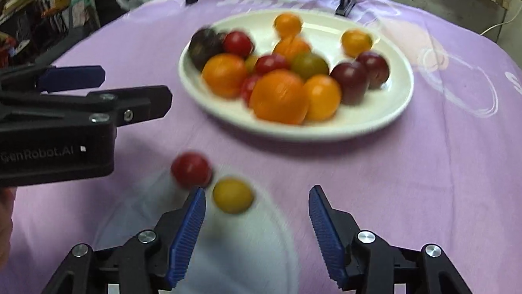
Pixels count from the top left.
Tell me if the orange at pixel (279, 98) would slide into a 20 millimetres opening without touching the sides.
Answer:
No.
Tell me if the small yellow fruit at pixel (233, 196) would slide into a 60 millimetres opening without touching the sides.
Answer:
Yes.
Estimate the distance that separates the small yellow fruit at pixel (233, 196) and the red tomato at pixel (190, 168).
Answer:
38 millimetres.
